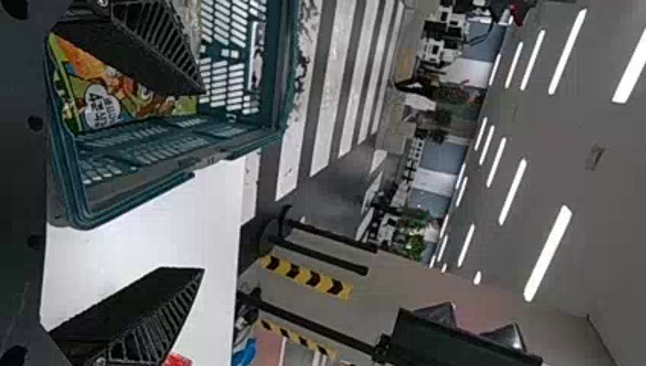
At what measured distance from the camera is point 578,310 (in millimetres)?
2894

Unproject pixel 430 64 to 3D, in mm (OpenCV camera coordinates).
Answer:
(3075, -3348, 9445)

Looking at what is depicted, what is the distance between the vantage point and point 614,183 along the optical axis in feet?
9.56

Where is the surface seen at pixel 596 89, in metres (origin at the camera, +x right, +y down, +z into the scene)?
(3.198, -1.080, 3.829)

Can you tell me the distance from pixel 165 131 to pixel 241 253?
2.19 m

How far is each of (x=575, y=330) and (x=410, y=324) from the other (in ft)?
5.85

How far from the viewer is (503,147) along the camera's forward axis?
307.43 inches

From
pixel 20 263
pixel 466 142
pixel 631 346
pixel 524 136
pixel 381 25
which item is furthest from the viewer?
pixel 466 142

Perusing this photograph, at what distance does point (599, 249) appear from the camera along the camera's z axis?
2851mm

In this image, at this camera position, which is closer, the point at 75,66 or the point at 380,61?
the point at 75,66

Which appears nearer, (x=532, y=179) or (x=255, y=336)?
(x=255, y=336)

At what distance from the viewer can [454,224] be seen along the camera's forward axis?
1165.4cm

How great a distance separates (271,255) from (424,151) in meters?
13.78

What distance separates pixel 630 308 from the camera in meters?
2.31

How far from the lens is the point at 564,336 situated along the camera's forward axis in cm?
250.3

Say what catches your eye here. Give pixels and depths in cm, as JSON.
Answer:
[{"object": "ceiling lights", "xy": [547, 253], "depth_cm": 377.5}]

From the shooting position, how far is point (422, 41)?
27.182 ft

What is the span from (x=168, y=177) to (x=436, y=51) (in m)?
9.26
